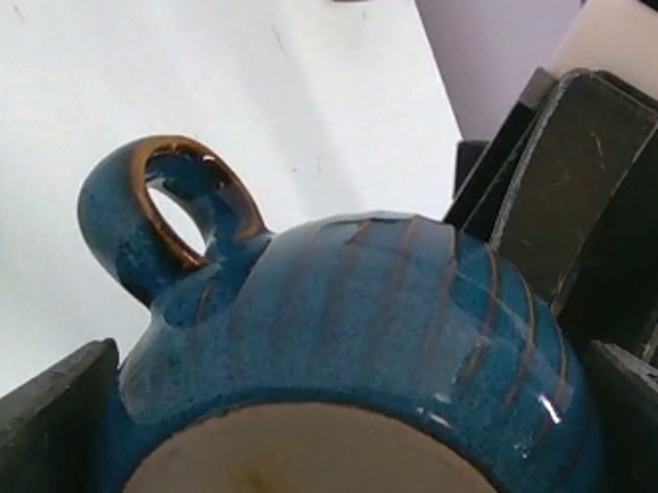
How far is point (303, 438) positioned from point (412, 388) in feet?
0.053

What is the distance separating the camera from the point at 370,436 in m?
0.102

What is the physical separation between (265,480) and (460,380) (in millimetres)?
30

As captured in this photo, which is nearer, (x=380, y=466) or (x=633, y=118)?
(x=380, y=466)

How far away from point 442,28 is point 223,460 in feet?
2.874

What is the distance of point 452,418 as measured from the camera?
0.332ft

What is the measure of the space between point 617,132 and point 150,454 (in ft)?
0.371

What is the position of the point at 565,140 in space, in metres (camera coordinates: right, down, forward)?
(0.050, -0.022, 0.162)

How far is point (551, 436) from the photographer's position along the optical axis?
108 millimetres

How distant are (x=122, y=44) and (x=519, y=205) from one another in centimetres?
44.6

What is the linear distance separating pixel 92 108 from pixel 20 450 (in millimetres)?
455

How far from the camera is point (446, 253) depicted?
4.91 inches

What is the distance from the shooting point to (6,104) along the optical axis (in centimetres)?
47.8

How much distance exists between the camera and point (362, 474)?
0.104 metres

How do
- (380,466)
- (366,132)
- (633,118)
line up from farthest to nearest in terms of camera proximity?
(366,132) → (633,118) → (380,466)

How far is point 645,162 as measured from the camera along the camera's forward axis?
16.1cm

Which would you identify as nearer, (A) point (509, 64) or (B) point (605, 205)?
(B) point (605, 205)

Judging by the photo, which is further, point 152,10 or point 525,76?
point 525,76

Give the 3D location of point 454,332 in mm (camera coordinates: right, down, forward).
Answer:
(18, 12, 110)

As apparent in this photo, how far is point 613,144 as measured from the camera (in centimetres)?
16.0

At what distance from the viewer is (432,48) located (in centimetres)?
93.7

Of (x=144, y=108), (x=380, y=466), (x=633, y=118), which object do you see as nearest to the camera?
(x=380, y=466)

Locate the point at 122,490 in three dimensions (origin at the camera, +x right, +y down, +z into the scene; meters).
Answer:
(-0.029, 0.034, 0.110)
